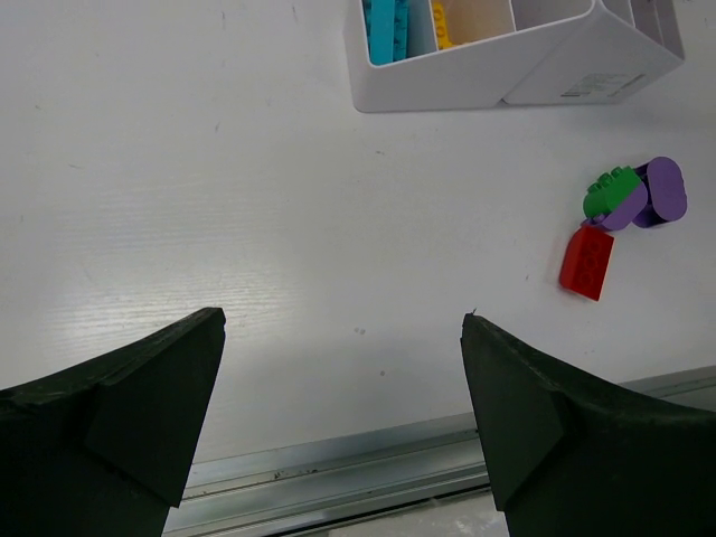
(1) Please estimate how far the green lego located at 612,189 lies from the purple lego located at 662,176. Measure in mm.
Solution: 57 mm
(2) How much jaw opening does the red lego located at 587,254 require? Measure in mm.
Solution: 38 mm
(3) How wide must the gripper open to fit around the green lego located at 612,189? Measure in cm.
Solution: 3 cm
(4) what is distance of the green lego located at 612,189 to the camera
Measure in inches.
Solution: 16 in
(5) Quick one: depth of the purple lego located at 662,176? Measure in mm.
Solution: 411 mm
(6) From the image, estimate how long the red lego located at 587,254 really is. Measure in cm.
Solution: 6 cm
